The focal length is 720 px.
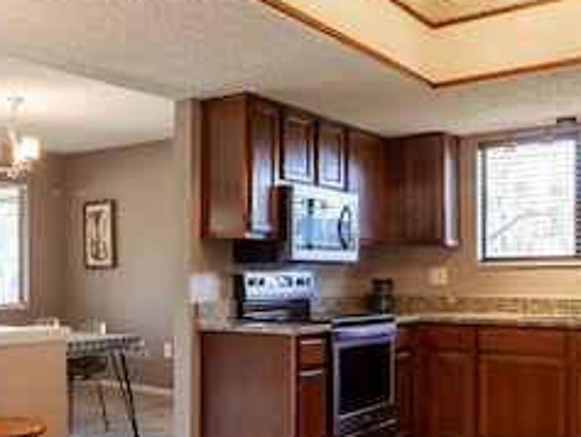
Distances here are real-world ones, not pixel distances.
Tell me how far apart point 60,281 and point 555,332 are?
4833 millimetres

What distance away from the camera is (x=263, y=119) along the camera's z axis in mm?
4124

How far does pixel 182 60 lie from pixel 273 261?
4.47ft

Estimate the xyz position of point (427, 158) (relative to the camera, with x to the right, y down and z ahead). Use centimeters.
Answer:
(91, -39, 532)

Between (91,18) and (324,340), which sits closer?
(91,18)

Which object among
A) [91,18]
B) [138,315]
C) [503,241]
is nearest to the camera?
[91,18]

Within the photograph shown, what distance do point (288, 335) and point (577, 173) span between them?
2480 mm

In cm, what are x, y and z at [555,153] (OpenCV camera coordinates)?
(170, -40, 522)

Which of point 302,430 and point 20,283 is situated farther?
point 20,283

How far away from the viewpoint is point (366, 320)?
4334 mm

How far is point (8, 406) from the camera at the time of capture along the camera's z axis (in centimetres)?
287

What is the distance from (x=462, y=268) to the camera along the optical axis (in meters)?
5.44

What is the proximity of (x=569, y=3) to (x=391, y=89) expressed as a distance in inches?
34.3

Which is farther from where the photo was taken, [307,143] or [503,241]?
[503,241]

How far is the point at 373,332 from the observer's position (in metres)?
4.31

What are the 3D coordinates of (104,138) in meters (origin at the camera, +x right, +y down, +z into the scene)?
(-1.74, -0.73, 6.62)

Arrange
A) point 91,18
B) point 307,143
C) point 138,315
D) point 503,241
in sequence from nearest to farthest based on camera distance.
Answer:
point 91,18 < point 307,143 < point 503,241 < point 138,315

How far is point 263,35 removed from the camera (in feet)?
10.0

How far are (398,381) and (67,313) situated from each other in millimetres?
4010

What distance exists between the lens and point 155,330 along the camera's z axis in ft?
22.1

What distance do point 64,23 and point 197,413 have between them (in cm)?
220

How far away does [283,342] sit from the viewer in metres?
3.72

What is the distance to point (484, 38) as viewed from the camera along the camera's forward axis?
3.97 meters
